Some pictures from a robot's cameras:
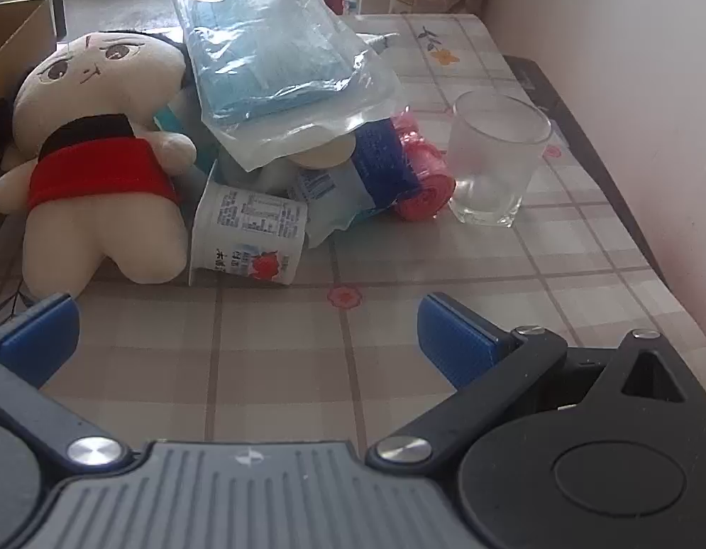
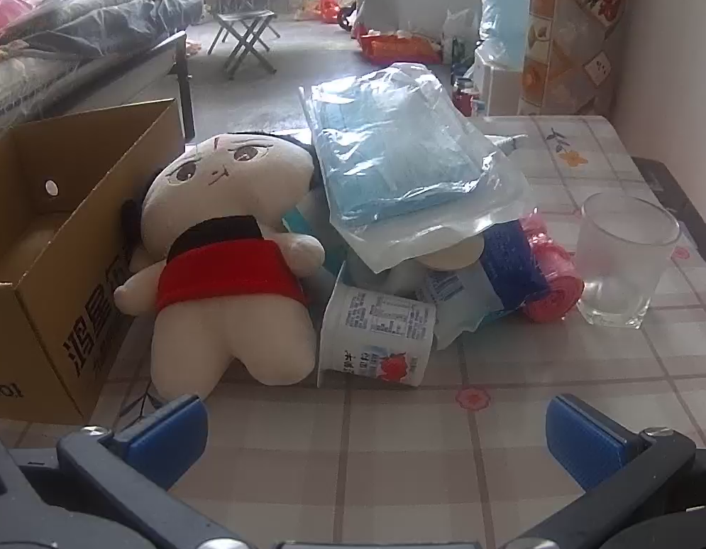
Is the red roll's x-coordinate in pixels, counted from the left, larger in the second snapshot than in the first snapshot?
Yes.
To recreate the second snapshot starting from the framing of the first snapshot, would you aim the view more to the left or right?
Left.
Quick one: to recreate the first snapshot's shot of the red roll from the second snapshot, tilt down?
Yes.
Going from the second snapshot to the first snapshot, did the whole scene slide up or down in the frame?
Up.
